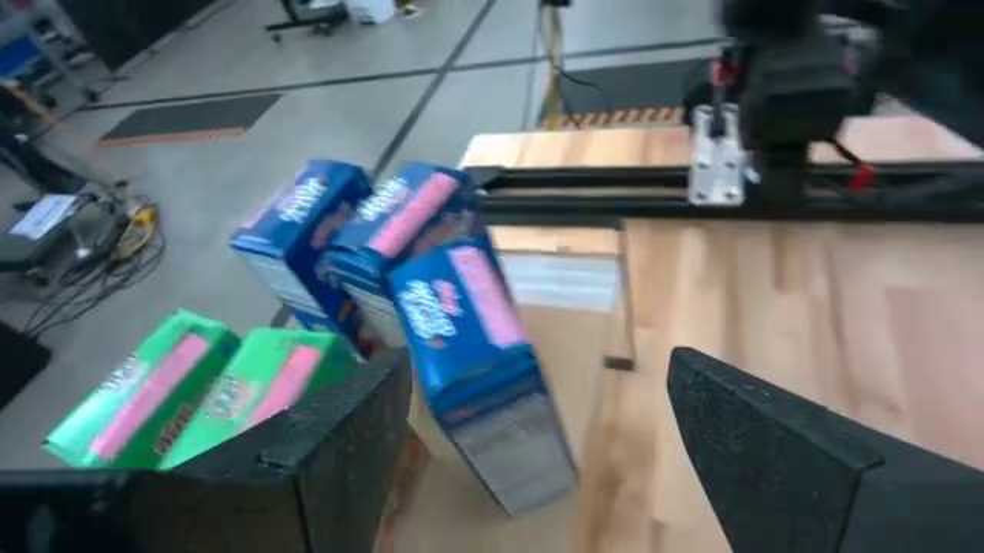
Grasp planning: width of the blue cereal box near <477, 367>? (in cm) Approximately 3.9 cm.
